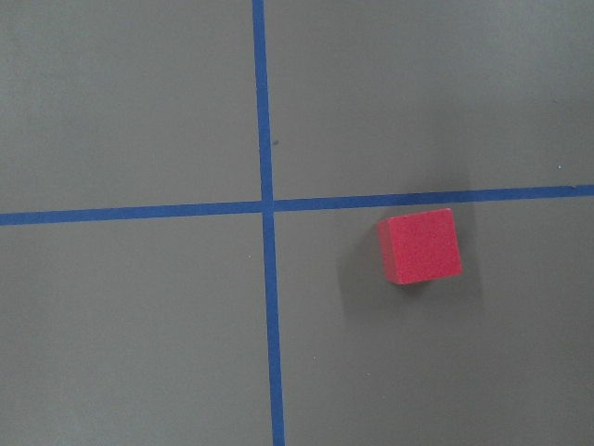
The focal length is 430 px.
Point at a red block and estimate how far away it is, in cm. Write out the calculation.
Pixel: (418, 242)
Endpoints: (382, 253), (456, 240)
Size in pixels = √((456 - 382)² + (253 - 240)²) = 75 px
Real size ≈ 5.8 cm
Depth = focal length · real size / size in pixels = 430 · 5.8 / 75 = 33.3 cm
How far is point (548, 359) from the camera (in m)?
0.371
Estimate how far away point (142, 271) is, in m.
0.370
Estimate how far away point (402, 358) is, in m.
0.369
